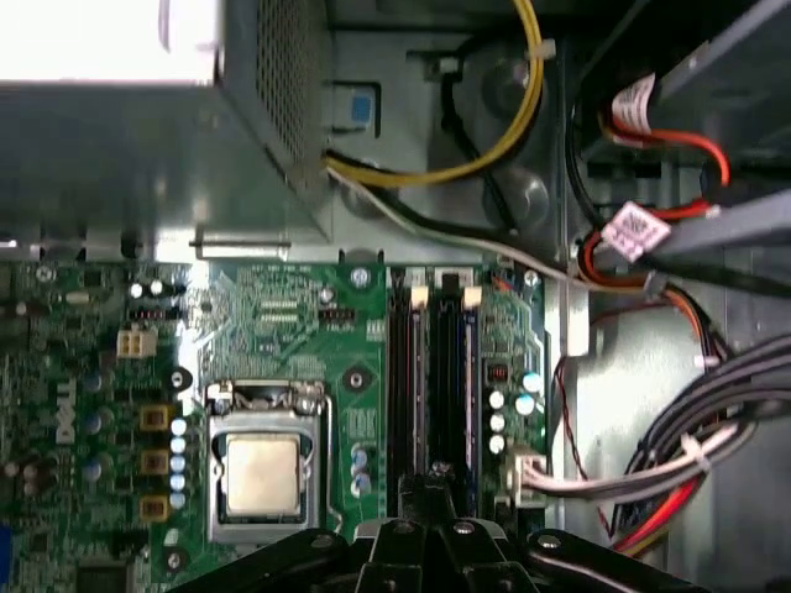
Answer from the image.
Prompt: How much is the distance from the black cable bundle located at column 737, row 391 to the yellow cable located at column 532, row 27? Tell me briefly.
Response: Approximately 5.1 in.

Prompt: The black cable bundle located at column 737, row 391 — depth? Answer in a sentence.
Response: I'd say 6.0 in.

